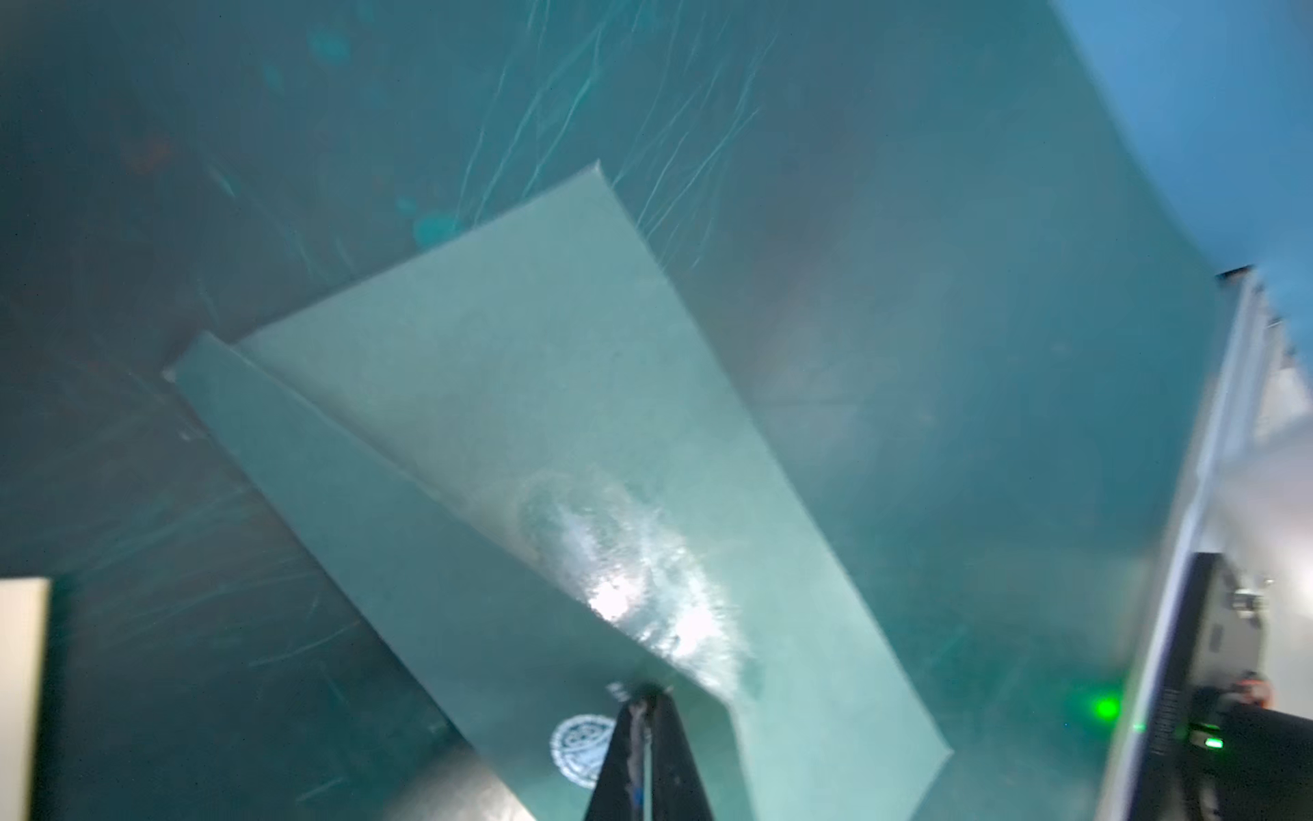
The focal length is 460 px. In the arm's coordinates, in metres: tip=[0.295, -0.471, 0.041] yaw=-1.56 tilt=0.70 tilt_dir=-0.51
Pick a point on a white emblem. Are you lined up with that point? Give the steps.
White emblem: at (578, 746)
Spot straight below the gripper: (607, 660)
Offset right in the image ≈ -0.008 m
Offset up in the image ≈ -0.018 m
Image right, in the arm's axes = (cos(yaw), sin(yaw)) = (cos(-1.56), sin(-1.56)) = (0.011, -1.000)
Image up, in the arm's axes = (-sin(yaw), cos(yaw)) = (1.000, 0.011)
Move = offset right × image right + offset up × image up = -0.008 × (0.011, -1.000) + (-0.018) × (1.000, 0.011) = (-0.018, 0.008) m
Goal = tip + move = (0.295, -0.471) + (-0.018, 0.008) = (0.277, -0.463) m
Distance to move = √((-0.018)² + 0.008²) = 0.01970 m
Lined up (within 0.02 m)? 0.01970 < 0.02, so yes
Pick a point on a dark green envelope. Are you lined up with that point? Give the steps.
Dark green envelope: at (533, 399)
Spot straight below the gripper: (607, 660)
Offset right in the image ≈ -0.022 m
Offset up in the image ≈ 0.063 m
Image right, in the arm's axes = (cos(yaw), sin(yaw)) = (cos(-1.56), sin(-1.56)) = (0.011, -1.000)
Image up, in the arm's axes = (-sin(yaw), cos(yaw)) = (1.000, 0.011)
Move = offset right × image right + offset up × image up = -0.022 × (0.011, -1.000) + 0.063 × (1.000, 0.011) = (0.063, 0.023) m
Goal = tip + move = (0.295, -0.471) + (0.063, 0.023) = (0.358, -0.448) m
Distance to move = √(0.063² + 0.023²) = 0.067 m
Lined up (within 0.02 m)? 0.067 ≥ 0.02, so no
